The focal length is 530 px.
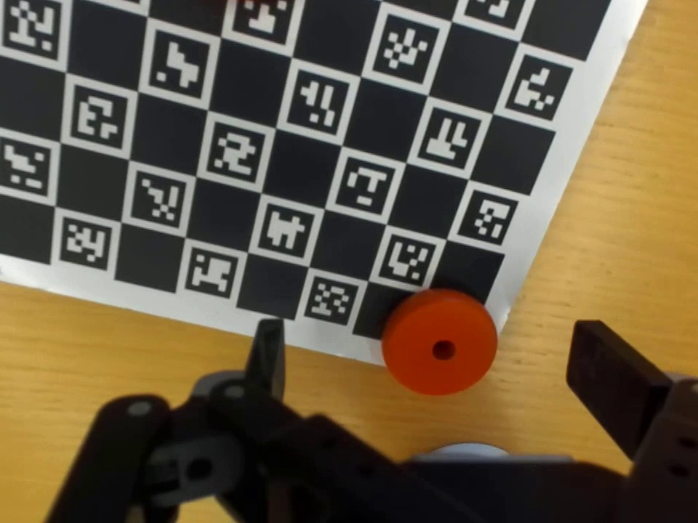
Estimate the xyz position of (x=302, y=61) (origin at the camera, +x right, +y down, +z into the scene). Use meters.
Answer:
(-0.013, -0.056, 0.149)

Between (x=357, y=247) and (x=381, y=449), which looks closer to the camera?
(x=357, y=247)

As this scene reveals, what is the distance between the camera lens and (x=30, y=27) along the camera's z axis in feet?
0.467

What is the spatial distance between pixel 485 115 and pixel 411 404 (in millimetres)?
107

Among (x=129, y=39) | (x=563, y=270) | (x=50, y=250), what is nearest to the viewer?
(x=129, y=39)

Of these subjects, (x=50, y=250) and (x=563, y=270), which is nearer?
(x=50, y=250)

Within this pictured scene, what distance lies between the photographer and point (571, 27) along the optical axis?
150mm

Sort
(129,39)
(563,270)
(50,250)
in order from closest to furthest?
(129,39) → (50,250) → (563,270)

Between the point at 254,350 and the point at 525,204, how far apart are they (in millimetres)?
95

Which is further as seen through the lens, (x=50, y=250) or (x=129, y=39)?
(x=50, y=250)

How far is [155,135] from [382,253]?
78mm

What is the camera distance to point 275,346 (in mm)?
137

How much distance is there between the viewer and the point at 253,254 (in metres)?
0.170

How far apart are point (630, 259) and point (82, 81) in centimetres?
18.4

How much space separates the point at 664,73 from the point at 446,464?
14.4 centimetres

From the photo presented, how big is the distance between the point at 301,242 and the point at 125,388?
0.087 metres

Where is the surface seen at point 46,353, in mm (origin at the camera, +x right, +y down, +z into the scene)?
(-107, 32, 184)

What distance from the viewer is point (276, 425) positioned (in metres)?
0.100

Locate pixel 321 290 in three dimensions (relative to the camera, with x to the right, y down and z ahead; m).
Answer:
(-0.009, 0.010, 0.176)

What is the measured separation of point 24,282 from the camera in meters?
0.170

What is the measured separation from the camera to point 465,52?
15.1 centimetres

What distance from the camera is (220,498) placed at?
0.376ft

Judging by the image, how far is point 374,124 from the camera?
6.18 inches
